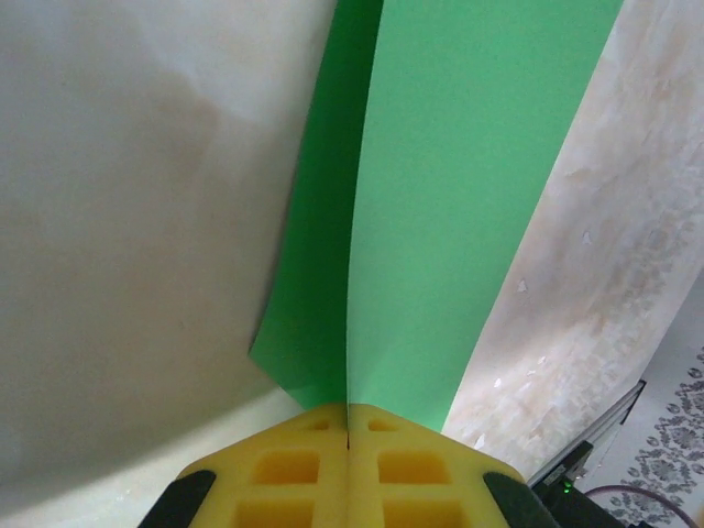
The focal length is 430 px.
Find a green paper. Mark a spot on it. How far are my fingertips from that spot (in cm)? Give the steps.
Where the fingertips would meet: at (348, 425), depth ≈ 9.4 cm
Green paper: at (299, 343), depth ≈ 9.7 cm
Ahead = object depth − fingertip depth = 9.7 − 9.4 = 0.3 cm
Right of the fingertips ≈ -1.1 cm
Down from the fingertips ≈ -1.7 cm
Distance = √(ahead² + right² + down²) = √(0.3² + (-1.1)² + (-1.7)²) = 2.0 cm
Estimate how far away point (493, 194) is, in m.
0.124
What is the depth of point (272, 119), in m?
0.073
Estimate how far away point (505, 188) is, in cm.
12.8
